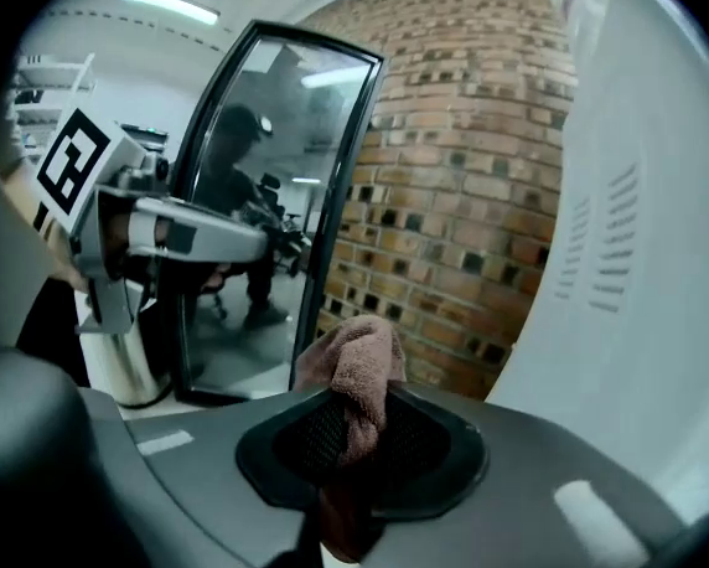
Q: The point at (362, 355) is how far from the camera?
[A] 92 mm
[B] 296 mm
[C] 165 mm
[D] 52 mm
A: A
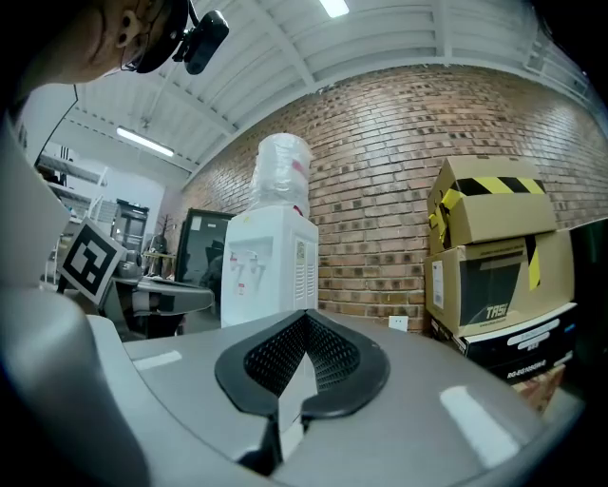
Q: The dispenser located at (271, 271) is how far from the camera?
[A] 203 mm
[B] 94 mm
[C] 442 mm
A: C
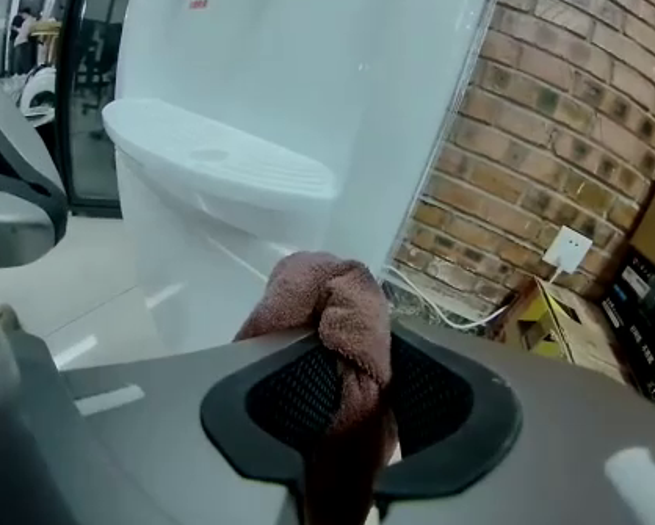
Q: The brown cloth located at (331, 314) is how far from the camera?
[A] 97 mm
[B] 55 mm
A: A
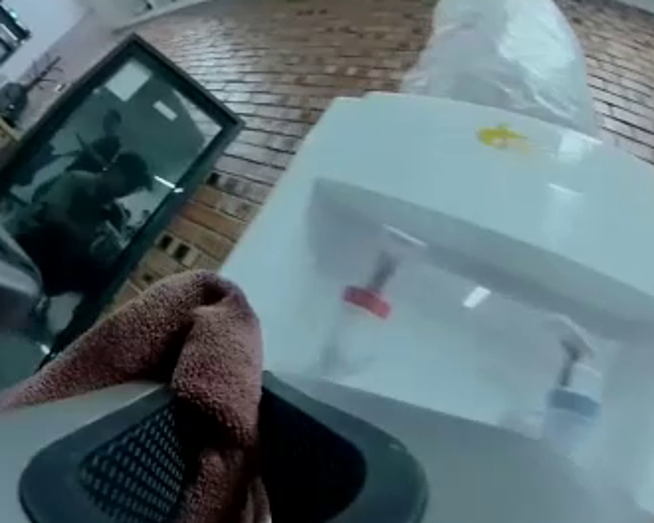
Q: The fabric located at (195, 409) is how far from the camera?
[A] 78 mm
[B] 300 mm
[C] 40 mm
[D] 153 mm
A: A
